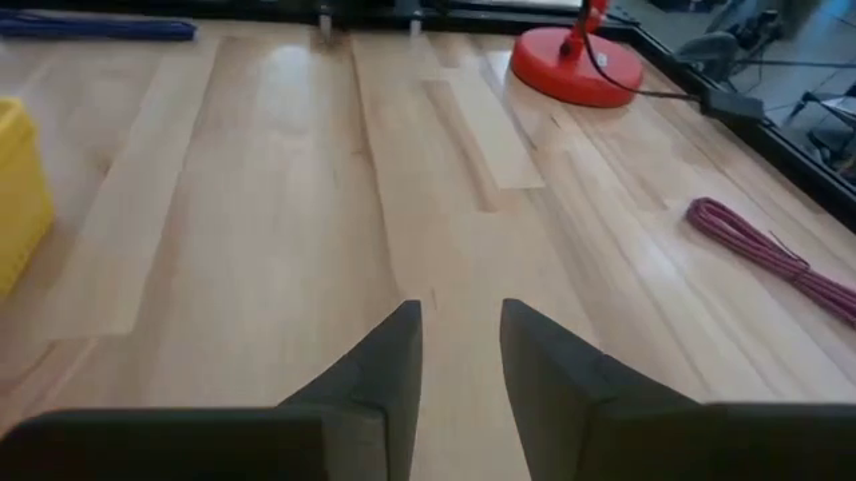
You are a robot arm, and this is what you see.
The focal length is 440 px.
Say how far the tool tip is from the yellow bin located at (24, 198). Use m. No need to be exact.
0.25 m.
